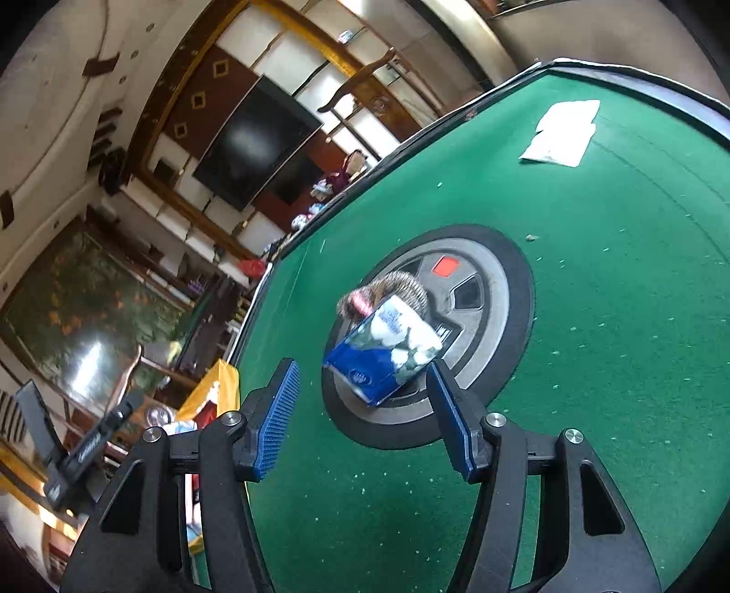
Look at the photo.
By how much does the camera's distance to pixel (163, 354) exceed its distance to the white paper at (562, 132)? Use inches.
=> 52.7
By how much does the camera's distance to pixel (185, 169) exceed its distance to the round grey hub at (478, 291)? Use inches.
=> 81.6
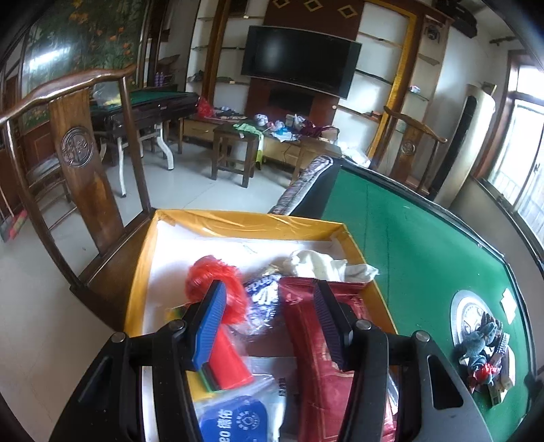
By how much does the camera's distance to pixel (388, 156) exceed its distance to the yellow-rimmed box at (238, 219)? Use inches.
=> 68.6
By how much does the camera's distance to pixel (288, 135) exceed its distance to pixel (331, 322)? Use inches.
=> 76.5
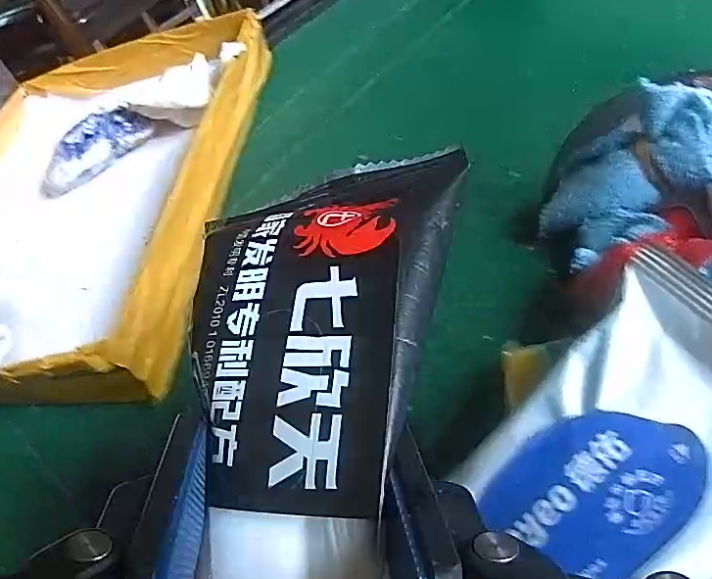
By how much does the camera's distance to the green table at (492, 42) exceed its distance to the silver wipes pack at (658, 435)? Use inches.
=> 9.9
